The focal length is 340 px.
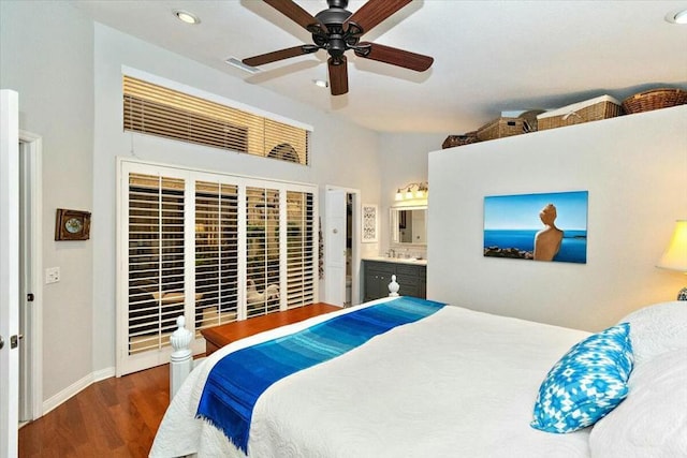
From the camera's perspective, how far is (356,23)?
1.81 m

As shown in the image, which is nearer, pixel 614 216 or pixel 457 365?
pixel 457 365

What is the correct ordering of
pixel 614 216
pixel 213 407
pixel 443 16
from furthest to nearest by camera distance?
pixel 614 216 → pixel 443 16 → pixel 213 407

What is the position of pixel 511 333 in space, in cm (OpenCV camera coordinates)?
(101, 63, 203)

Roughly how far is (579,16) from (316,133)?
333cm

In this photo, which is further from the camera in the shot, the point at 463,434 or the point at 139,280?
the point at 139,280

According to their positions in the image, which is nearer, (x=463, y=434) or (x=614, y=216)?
(x=463, y=434)

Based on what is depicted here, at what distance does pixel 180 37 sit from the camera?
3012 mm

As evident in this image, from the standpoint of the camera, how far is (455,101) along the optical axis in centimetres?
379

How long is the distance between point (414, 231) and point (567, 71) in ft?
10.2

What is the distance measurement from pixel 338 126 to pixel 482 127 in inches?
83.6

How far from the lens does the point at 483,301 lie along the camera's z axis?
3.79 metres

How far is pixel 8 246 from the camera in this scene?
143 centimetres

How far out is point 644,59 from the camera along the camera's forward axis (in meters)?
2.64

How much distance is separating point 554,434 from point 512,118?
3548 mm

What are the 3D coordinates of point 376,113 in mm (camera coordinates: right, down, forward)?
(447, -1584, 4598)

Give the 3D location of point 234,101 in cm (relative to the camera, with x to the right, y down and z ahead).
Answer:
(-127, -149, 391)

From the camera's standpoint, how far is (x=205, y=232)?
3617 millimetres

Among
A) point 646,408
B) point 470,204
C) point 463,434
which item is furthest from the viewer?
point 470,204

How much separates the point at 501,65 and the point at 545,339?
230 centimetres

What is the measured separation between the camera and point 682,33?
229 centimetres

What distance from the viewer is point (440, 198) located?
164 inches

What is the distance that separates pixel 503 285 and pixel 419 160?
265 centimetres
